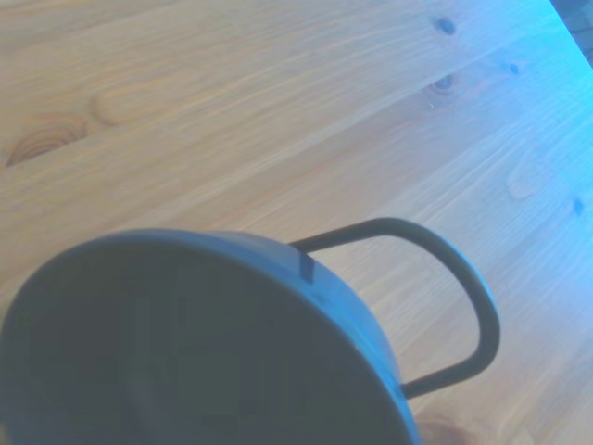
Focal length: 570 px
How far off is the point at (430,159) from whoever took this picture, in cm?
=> The point at (430,159) lies at roughly 32.8cm from the camera.
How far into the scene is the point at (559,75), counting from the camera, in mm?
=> Seen from the camera, the point at (559,75) lies at a depth of 412mm.
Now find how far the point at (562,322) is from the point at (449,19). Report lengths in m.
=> Straight-line distance, the point at (449,19) to the point at (562,322): 0.202m.
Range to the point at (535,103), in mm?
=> Measured from the camera, the point at (535,103) is 389mm away.
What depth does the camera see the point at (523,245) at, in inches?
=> The point at (523,245) is at a depth of 13.5in.
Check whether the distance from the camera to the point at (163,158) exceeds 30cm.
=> no
